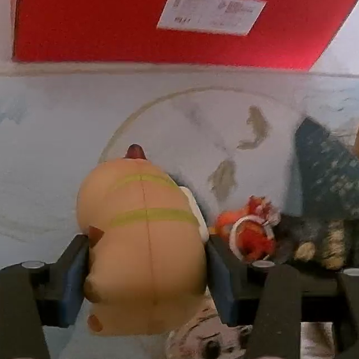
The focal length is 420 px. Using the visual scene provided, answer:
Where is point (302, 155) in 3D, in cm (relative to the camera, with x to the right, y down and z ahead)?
(9.7, -1.8, 32.0)

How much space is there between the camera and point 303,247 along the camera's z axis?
230 millimetres

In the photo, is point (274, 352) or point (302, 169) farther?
point (302, 169)

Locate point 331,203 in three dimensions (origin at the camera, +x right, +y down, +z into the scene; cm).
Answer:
(11.3, 1.9, 30.0)

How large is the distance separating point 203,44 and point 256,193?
0.410 feet

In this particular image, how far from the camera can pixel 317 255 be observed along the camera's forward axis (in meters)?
0.23

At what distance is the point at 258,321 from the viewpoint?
0.257 feet

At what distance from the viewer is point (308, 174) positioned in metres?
0.31

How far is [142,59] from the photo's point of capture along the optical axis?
1.029 ft

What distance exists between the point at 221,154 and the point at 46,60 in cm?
14.2

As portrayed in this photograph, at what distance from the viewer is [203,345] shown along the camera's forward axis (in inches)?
7.35

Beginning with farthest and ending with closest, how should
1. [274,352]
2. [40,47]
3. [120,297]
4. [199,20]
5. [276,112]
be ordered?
[276,112] → [199,20] → [40,47] → [120,297] → [274,352]

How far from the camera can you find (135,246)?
12.6 cm

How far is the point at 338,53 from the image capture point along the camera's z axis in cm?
43.9

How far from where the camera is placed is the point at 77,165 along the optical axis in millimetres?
248

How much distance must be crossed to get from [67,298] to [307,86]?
33.6 cm

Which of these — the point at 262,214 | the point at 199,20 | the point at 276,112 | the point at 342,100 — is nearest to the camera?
the point at 262,214

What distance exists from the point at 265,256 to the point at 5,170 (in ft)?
0.52

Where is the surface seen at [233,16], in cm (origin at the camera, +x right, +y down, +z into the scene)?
(4.3, -12.2, 29.8)

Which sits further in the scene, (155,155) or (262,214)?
(155,155)

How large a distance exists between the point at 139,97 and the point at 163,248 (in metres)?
0.19

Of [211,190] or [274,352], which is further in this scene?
[211,190]

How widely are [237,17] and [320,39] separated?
100 millimetres
